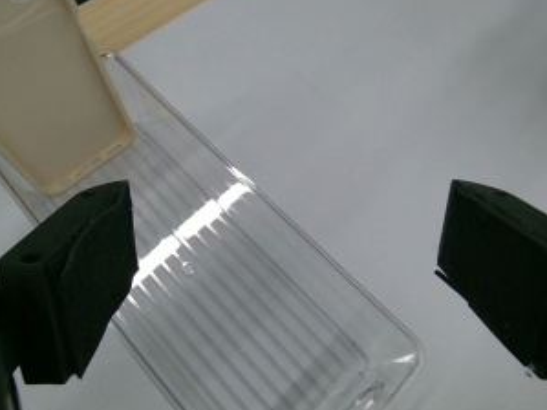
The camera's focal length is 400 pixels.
Distance of the beige phone located at (13, 70) relative to the point at (50, 240)? In cm, please. About 19 centimeters.
How far is the point at (50, 240) from where the picture was taken? In cm, please. Somewhere near 7 centimeters.
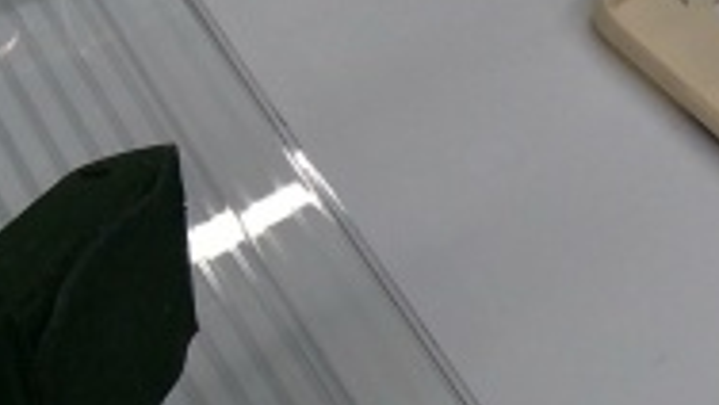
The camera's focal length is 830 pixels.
Distance of the point at (24, 17) relative to the point at (353, 85)? In cm, please. About 11 centimeters.
How far is the point at (717, 296) from where the picture was taken? In cm, please. Somewhere near 27 centimeters.
